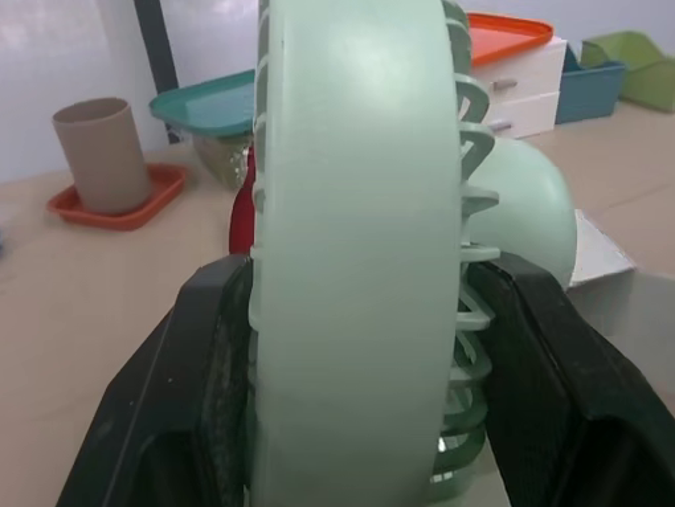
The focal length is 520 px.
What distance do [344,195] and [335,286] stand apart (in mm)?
11

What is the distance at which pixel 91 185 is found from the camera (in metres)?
0.461

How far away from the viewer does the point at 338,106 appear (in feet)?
0.208

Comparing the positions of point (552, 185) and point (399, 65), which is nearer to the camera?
point (399, 65)

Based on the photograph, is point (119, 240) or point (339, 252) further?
point (119, 240)

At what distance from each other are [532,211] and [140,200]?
0.437 m

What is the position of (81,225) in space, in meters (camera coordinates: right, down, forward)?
(-0.235, -0.026, 0.472)

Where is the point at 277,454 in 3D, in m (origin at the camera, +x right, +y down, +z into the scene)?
(-0.007, 0.025, 0.065)

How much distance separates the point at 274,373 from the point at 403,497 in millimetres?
24

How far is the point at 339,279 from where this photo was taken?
0.202ft

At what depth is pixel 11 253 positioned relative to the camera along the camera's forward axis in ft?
1.446

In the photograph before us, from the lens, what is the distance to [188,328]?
0.214 feet

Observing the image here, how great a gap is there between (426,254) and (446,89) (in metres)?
0.022

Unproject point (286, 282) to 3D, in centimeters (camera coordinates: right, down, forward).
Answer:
(-0.6, 0.3, 6.1)

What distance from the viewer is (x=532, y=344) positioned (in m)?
0.065

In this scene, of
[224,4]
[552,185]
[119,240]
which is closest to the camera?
[552,185]

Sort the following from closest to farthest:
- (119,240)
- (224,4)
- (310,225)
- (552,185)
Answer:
1. (310,225)
2. (552,185)
3. (119,240)
4. (224,4)

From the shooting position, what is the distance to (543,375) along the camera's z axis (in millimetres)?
63

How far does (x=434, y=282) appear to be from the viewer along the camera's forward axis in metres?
0.063

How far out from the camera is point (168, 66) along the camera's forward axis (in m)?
0.697
